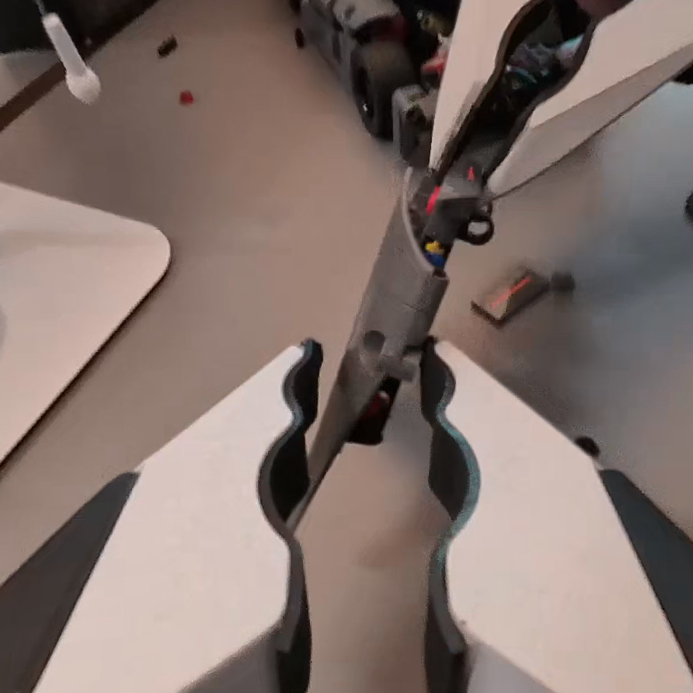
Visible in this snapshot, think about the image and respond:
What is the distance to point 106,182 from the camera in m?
0.36

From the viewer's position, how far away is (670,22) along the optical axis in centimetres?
15.6

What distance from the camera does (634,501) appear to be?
85 mm

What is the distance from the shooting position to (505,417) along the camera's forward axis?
0.340ft

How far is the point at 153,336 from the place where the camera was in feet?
0.94

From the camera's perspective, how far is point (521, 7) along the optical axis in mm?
162

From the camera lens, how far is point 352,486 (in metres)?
0.23

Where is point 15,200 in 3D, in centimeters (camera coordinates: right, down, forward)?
(-17.8, -7.5, 35.9)

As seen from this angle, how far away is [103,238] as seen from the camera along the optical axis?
329mm

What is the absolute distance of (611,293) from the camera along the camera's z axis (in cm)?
26.9
